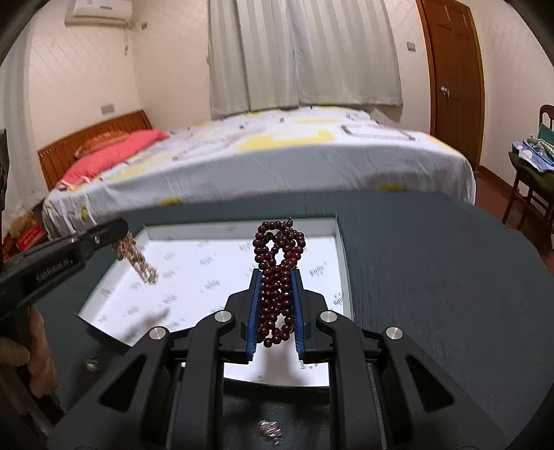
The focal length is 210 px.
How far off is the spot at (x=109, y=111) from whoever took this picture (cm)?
about 133.5 centimeters
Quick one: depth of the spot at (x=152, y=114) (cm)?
about 177.1 centimeters
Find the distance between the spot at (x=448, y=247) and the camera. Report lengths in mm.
about 236 millimeters
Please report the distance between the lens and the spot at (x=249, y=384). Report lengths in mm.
about 117 millimeters
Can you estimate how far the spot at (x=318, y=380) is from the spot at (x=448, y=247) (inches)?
about 10.1 inches
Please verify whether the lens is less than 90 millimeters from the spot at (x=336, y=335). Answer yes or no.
yes
